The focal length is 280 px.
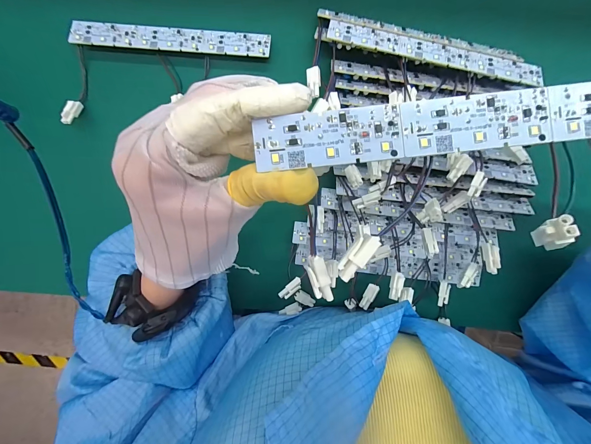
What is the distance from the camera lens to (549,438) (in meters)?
0.157

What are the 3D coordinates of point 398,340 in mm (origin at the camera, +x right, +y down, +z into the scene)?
(75, 87, 205)

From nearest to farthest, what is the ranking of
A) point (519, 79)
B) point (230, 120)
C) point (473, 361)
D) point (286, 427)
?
point (230, 120), point (286, 427), point (473, 361), point (519, 79)

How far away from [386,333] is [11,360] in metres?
1.697

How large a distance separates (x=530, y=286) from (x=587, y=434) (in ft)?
0.422

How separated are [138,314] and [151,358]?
33 mm

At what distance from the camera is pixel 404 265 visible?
29.3 centimetres

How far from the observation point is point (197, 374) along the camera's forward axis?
9.36 inches

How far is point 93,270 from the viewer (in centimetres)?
23.0

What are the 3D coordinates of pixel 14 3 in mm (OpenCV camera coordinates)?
(-306, -237, 305)

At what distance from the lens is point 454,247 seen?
287 millimetres

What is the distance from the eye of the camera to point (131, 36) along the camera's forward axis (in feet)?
0.904

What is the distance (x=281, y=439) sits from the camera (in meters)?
0.143

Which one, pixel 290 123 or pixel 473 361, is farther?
pixel 473 361

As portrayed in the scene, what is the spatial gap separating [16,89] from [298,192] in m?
0.407

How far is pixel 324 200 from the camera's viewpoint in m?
0.281

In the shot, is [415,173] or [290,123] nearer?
[290,123]

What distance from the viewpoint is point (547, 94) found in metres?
0.121

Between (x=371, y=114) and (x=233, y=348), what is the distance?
0.781 ft

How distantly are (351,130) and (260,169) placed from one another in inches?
1.69

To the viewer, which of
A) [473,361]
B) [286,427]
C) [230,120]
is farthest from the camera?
[473,361]

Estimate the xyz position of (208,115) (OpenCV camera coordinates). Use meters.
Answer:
(-0.035, -0.042, 0.112)

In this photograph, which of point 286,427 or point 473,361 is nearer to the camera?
point 286,427
